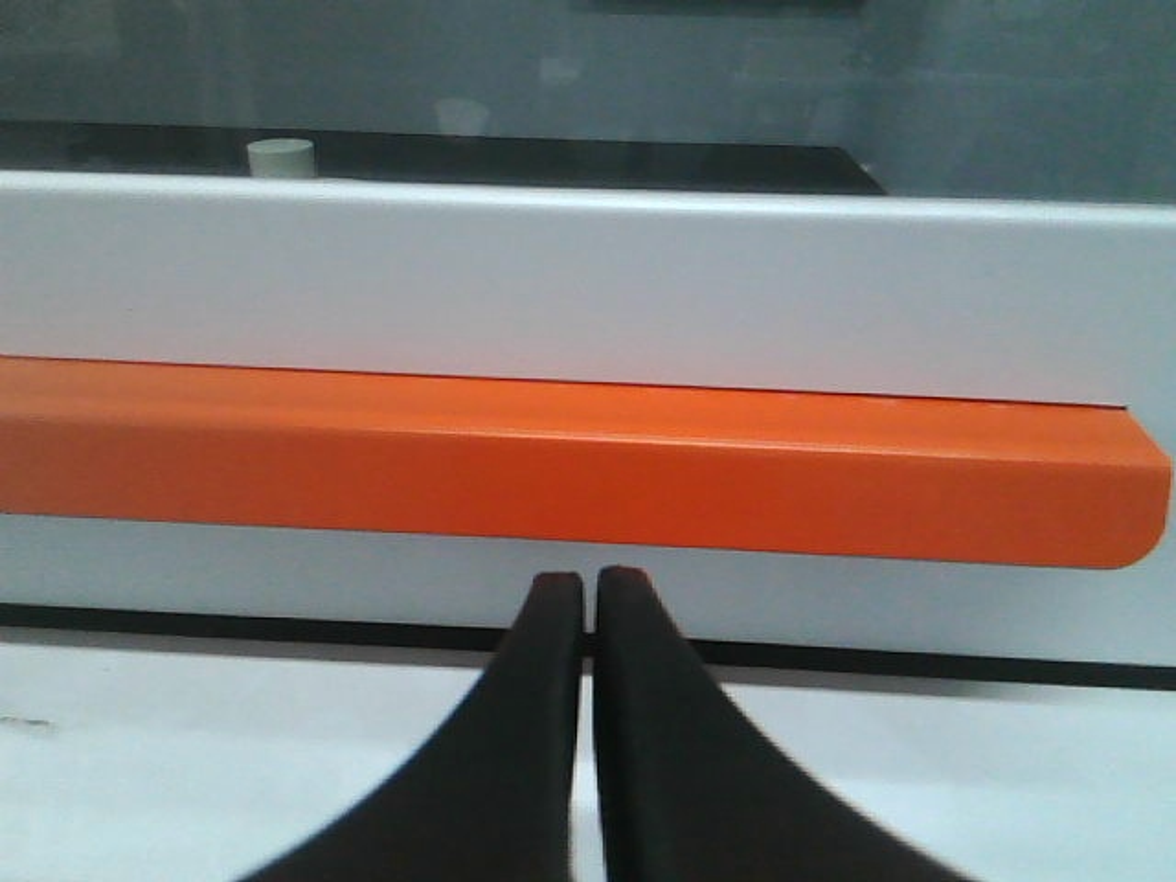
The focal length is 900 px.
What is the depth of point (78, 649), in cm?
22.0
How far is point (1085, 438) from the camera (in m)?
0.18
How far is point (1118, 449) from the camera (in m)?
0.18
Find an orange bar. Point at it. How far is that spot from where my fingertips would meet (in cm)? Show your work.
Where the fingertips would meet: pixel (593, 640), depth ≈ 12.0 cm
Orange bar: pixel (1055, 486), depth ≈ 17.9 cm
Forward = object depth - fingertip depth = 17.9 - 12.0 = 5.9 cm
Right of the fingertips ≈ 9.0 cm
Down from the fingertips ≈ -1.6 cm
Total distance = √(forward² + right² + down²) = √(5.9² + 9.0² + (-1.6)²) = 10.9 cm
